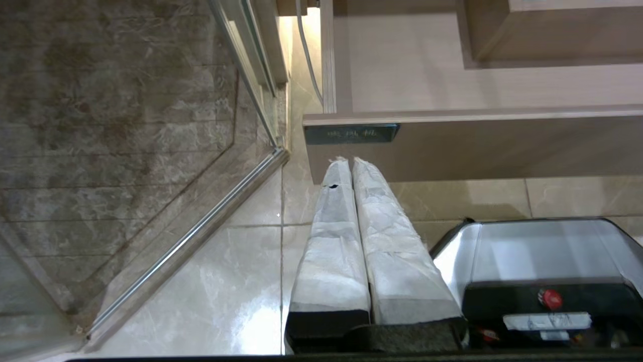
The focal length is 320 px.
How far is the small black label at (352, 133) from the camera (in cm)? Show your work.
Real size ≈ 9.2 cm
Opposite edges: (305, 135), (396, 133)
Apparent size = √((396 − 305)² + (135 − 133)²) = 91 px
Distance from the camera = focal length × real size / apparent size = 320 × 9.2 / 91 = 32.4 cm
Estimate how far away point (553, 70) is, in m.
0.527
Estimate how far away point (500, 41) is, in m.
0.481
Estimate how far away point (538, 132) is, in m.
0.336
